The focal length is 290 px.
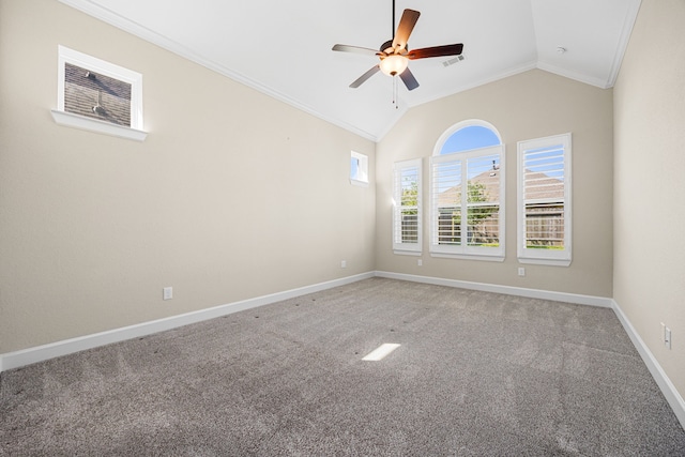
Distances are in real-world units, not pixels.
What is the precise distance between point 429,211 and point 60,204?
502 centimetres

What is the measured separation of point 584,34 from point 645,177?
6.33 ft

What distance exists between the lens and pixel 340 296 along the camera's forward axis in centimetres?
452

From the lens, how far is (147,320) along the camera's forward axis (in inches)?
116

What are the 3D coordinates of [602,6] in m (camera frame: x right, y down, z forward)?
(2.50, -2.13, 2.76)

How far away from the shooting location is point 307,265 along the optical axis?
4762mm

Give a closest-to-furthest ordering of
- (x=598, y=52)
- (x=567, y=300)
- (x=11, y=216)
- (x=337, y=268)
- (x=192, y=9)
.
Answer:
(x=11, y=216), (x=192, y=9), (x=598, y=52), (x=567, y=300), (x=337, y=268)

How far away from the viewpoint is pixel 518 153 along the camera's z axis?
14.7 feet

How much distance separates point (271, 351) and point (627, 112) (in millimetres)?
4382

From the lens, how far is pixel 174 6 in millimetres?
2785

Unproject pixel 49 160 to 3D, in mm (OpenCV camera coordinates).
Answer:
(-2453, -574, 2402)

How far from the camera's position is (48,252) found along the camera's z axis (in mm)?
2402

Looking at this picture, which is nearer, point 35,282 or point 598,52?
point 35,282

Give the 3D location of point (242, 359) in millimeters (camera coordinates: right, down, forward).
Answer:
(-850, 1109, 2434)

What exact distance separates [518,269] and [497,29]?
3.40 m

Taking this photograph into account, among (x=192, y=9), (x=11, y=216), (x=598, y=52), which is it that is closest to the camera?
(x=11, y=216)

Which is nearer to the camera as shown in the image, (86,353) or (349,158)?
(86,353)

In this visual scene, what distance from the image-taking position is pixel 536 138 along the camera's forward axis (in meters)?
4.36

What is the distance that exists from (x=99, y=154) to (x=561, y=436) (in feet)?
13.2

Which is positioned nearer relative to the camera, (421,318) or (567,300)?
(421,318)

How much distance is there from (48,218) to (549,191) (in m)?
5.85

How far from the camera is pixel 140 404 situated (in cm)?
180

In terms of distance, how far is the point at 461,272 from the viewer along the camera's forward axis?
200 inches
